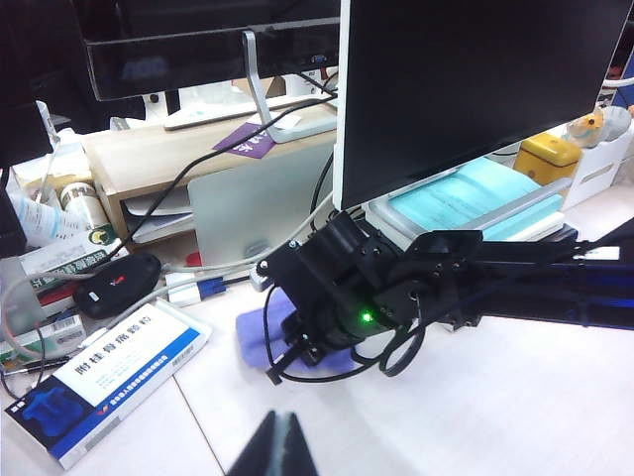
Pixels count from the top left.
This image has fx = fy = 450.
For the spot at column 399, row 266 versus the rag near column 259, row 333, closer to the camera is the spot at column 399, row 266.
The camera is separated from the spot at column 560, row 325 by 61.0 cm.
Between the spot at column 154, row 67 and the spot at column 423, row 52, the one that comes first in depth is the spot at column 423, row 52.
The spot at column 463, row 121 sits 54.2 cm from the camera.
